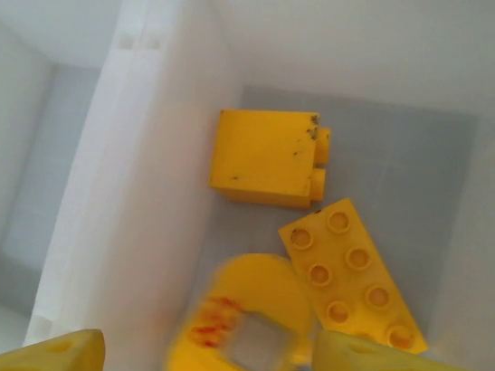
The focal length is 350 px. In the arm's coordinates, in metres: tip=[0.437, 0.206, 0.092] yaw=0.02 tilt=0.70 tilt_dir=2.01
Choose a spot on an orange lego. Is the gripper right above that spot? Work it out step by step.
Orange lego: pixel (269, 153)
Going straight down, the gripper lands at: (240, 329)
Offset right in the picture: about 0.012 m
Offset up in the picture: about 0.064 m
Picture right, in the arm's axes = (cos(yaw), sin(yaw)) = (cos(0.02), sin(0.02)) = (1.000, 0.020)
Picture up, in the arm's axes = (-sin(yaw), cos(yaw)) = (-0.020, 1.000)
Move = offset right * picture right + offset up * picture up = 0.012 * (1.000, 0.020) + 0.064 * (-0.020, 1.000) = (0.011, 0.064) m
Goal = tip + move = (0.437, 0.206) + (0.011, 0.064) = (0.448, 0.270) m
Distance to move = sqrt(0.011^2 + 0.064^2) = 0.065 m
Lined up (within 0.02 m)? 0.065 >= 0.02, so no
